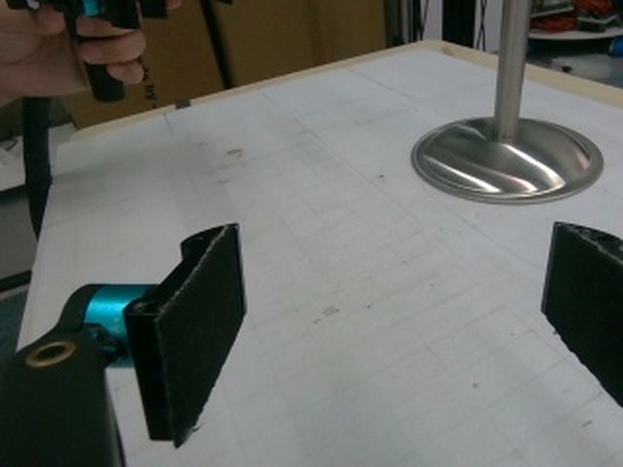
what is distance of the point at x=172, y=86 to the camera 168.7 centimetres
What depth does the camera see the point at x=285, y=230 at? 29.9 centimetres
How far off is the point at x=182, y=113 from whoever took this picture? 53.7 centimetres
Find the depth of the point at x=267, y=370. 20.7 centimetres
